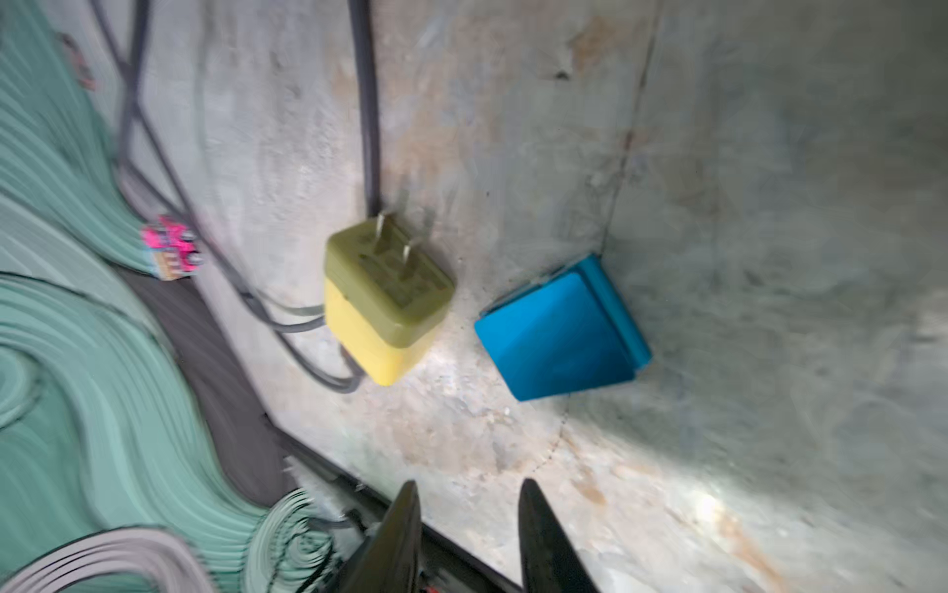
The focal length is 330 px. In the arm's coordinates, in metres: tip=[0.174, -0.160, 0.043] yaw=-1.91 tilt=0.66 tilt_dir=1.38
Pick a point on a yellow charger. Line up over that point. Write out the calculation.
Yellow charger: pixel (390, 293)
Spot straight below the gripper: (530, 405)
Error right in the picture ≈ -0.040 m
Error up in the picture ≈ 0.041 m
Picture right, in the arm's axes = (cos(yaw), sin(yaw)) = (cos(-1.91), sin(-1.91)) = (-0.333, -0.943)
Picture up, in the arm's axes = (-sin(yaw), cos(yaw)) = (0.943, -0.333)
Move = error right × picture right + error up × picture up = -0.040 × (-0.333, -0.943) + 0.041 × (0.943, -0.333) = (0.052, 0.024) m
Goal = tip + move = (0.174, -0.160) + (0.052, 0.024) = (0.226, -0.136) m
Length of the move = √(0.052² + 0.024²) = 0.057 m
Lined up before moving (within 0.02 m)? 0.057 ≥ 0.02, so no
